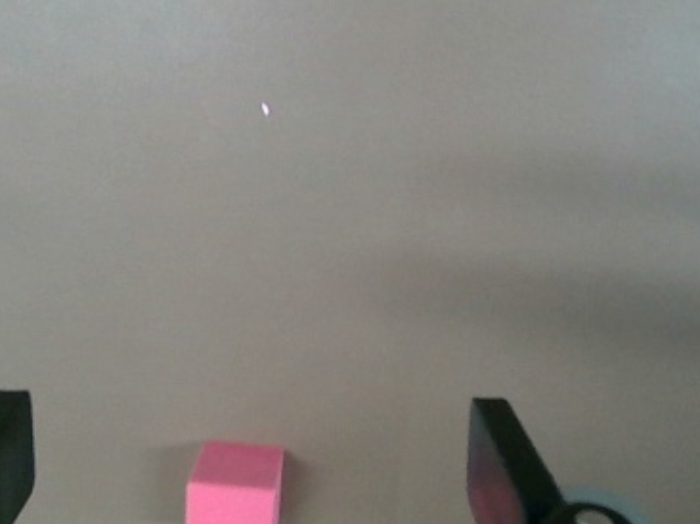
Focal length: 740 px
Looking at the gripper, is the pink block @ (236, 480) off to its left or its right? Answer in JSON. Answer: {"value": "left"}
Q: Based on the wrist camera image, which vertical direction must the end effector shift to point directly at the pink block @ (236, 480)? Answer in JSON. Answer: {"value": "down"}
